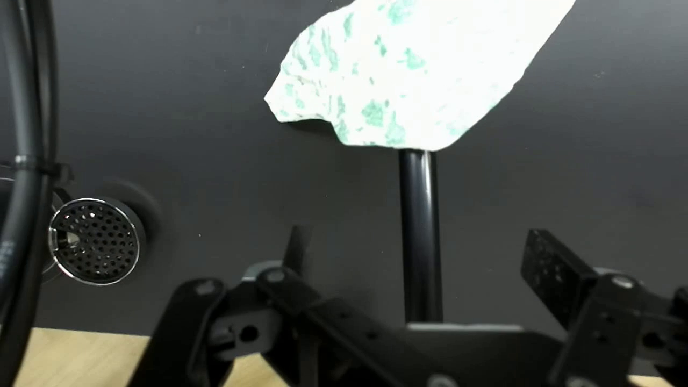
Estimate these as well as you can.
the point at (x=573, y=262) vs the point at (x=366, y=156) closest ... the point at (x=573, y=262)
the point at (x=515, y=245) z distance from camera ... 0.428 m
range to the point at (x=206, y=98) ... 0.390 m
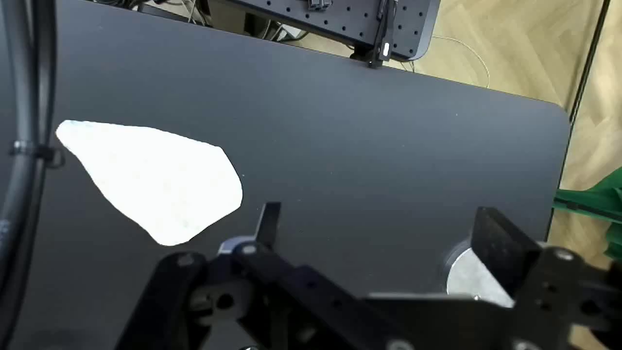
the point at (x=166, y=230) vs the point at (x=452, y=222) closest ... the point at (x=166, y=230)
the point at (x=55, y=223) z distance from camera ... 0.515 m
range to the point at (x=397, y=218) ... 0.637 m
